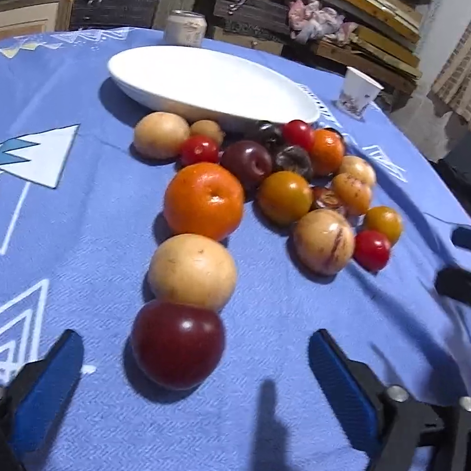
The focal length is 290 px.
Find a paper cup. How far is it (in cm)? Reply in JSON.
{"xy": [357, 91], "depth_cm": 38.5}
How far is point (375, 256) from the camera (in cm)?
18.3
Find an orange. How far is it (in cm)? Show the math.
Location: (203, 200)
Edge pixels: (164, 194), (243, 205)
Size in pixels = √((243 − 164)² + (205 − 194)²) = 80 px
True size ≈ 4.5 cm
Distance from the camera = focal length × true size / size in pixels = 290 × 4.5 / 80 = 16.3 cm
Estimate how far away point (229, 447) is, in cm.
11.1
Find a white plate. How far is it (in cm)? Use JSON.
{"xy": [213, 79], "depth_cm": 35.2}
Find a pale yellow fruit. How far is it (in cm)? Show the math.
Location: (193, 271)
Edge pixels: (150, 262), (236, 278)
Size in pixels = √((236 − 150)² + (278 − 262)²) = 87 px
True size ≈ 4.2 cm
Distance from the camera = focal length × true size / size in pixels = 290 × 4.2 / 87 = 14.0 cm
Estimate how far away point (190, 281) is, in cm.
13.2
